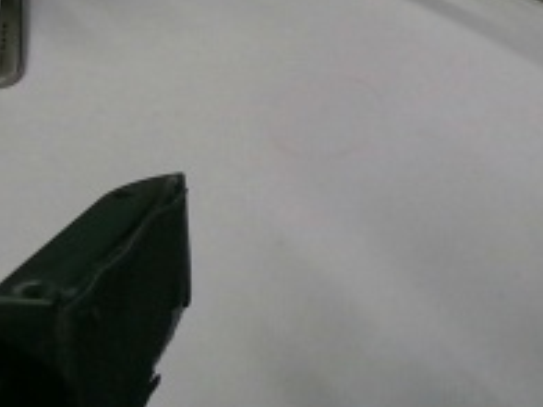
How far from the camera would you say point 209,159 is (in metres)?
0.20

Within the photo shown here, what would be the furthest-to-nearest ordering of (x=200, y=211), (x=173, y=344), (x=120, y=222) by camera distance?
(x=200, y=211) > (x=173, y=344) > (x=120, y=222)

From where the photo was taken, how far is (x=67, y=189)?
201 millimetres

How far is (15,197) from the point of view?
0.20m

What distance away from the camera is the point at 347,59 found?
21.3cm

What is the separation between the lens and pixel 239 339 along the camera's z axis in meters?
0.15

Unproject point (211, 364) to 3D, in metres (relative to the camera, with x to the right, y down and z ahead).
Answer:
(-0.013, 0.038, 0.151)

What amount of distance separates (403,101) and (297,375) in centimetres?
9.6

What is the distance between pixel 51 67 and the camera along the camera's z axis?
24.8 cm

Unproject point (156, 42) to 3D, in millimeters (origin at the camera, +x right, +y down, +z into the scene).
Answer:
(-45, -64, 244)

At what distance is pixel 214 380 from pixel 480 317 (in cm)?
6.5

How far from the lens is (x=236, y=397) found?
0.14m

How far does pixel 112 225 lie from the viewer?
0.08m

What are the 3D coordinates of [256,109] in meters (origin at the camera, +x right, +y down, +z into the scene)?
(-0.005, -0.032, 0.207)

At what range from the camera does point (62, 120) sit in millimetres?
224

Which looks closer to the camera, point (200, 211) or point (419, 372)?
point (419, 372)

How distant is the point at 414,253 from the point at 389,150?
3.9 centimetres

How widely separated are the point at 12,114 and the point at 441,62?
15.6 cm

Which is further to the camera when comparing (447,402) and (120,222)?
(447,402)

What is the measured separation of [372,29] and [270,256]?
105mm

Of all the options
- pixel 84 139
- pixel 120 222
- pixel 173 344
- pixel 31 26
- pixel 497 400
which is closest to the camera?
pixel 120 222

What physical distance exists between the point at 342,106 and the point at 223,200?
0.05 m

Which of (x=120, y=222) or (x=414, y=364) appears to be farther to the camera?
(x=414, y=364)
